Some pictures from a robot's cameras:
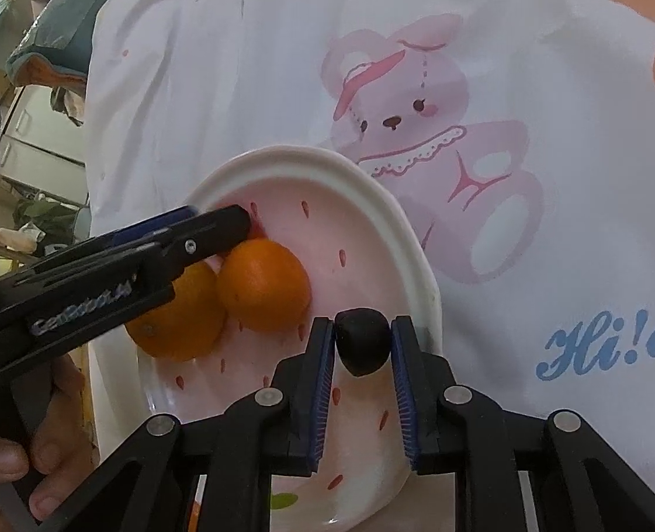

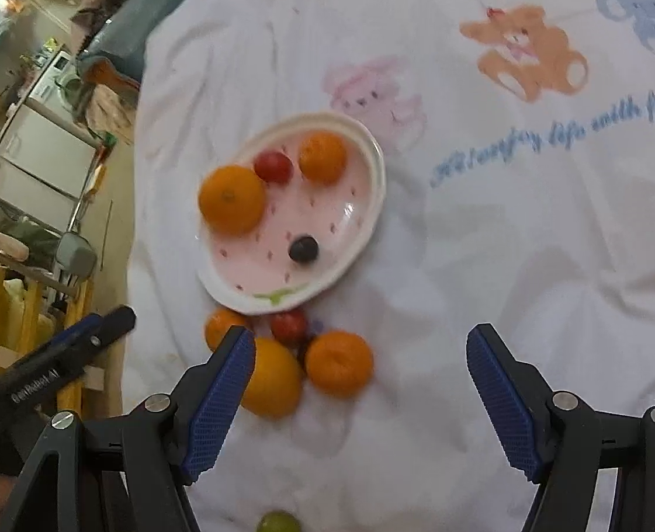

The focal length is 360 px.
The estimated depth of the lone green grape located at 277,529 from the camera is 200 mm.
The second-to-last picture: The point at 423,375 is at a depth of 87 mm.
